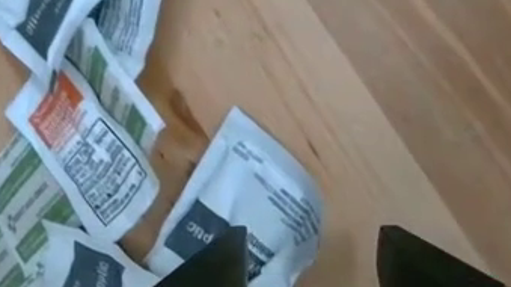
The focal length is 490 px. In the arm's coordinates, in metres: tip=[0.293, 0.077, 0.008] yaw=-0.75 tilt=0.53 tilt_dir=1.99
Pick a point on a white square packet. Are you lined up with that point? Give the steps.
White square packet: at (243, 215)
Spot straight below the gripper: (347, 222)
Gap right in the image ≈ -0.029 m
Gap up in the image ≈ -0.001 m
Image right, in the arm's axes = (cos(yaw), sin(yaw)) = (cos(-0.75), sin(-0.75)) = (0.732, -0.682)
Image up, in the arm's axes = (-sin(yaw), cos(yaw)) = (0.682, 0.732)
Move = gap right * image right + gap up * image up = -0.029 * (0.732, -0.682) + (-0.001) * (0.682, 0.732) = (-0.022, 0.019) m
Goal = tip + move = (0.293, 0.077) + (-0.022, 0.019) = (0.271, 0.096) m
Distance to move = sqrt((-0.022)^2 + 0.019^2) = 0.029 m
Lined up (within 0.02 m)? 0.029 >= 0.02, so no
